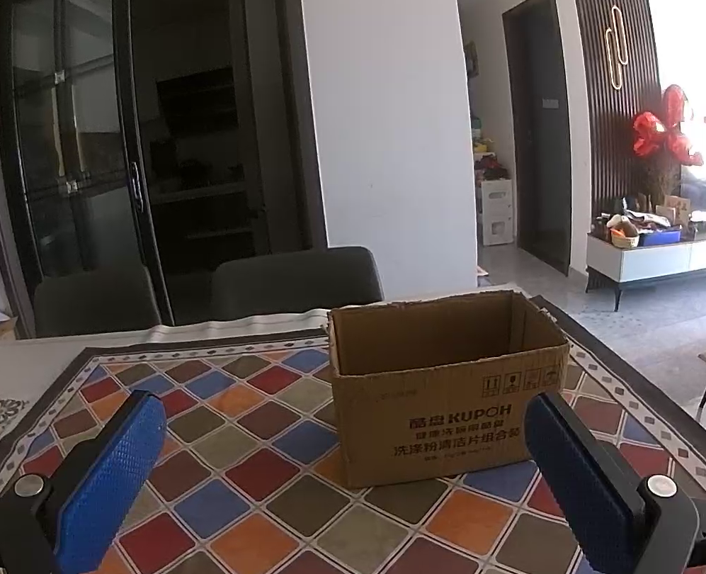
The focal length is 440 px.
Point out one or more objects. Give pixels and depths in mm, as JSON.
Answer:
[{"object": "checkered cloth", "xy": [280, 533], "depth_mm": 379}]

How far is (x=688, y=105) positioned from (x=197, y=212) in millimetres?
3407

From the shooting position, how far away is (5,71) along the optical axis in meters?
1.345

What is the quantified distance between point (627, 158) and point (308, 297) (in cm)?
251.0

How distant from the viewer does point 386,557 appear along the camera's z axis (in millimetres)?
342

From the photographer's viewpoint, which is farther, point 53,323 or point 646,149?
point 646,149

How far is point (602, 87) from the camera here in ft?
7.256

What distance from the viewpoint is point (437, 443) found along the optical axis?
0.410 m

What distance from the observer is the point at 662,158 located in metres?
2.231

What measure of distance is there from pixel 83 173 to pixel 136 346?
122.9 cm

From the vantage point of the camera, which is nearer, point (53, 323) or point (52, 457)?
point (52, 457)

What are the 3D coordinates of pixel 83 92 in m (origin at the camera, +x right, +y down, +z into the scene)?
(-1.152, -0.821, 1.467)

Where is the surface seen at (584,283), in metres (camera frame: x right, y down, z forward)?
(1.585, -0.010, 2.691)

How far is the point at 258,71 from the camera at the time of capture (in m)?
1.583

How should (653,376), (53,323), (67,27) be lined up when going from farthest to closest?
(653,376)
(67,27)
(53,323)

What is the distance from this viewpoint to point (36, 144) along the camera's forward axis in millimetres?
1512

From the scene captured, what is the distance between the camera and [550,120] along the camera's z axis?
299.9 cm

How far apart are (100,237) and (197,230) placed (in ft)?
2.994
